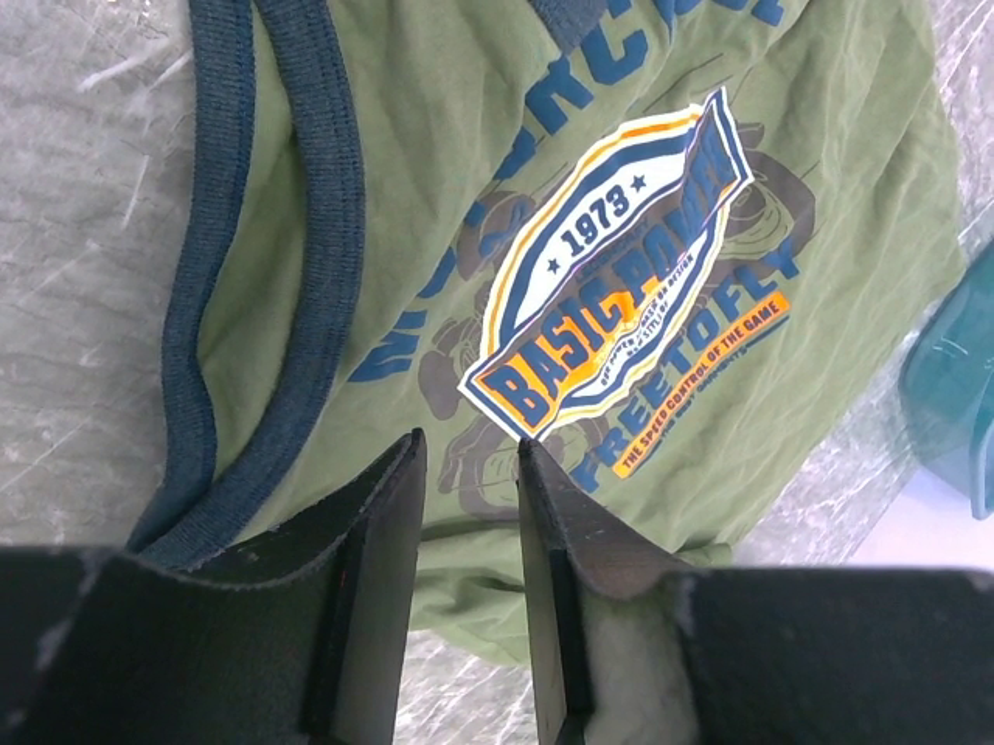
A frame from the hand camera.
> Project the fingertip-to-navy-edged strap at (298, 24) vector onto the approach axis: how long is it? (Unit: cm) Reply in plain English.
Looking down the gripper's axis, the fingertips are behind the navy-edged strap at (298, 24) by 8.3 cm.
> teleop check: sideways distance from claw to the green cloth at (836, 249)? (Unit: cm) Reply in plain English.
The lateral shift required before the jaws line up with the green cloth is 22.1 cm to the right.
> What direction, left or right, puts the gripper in line with the navy-edged strap at (298, 24)? Reply in plain English.
In the photo, the navy-edged strap at (298, 24) is found to the left of the gripper.
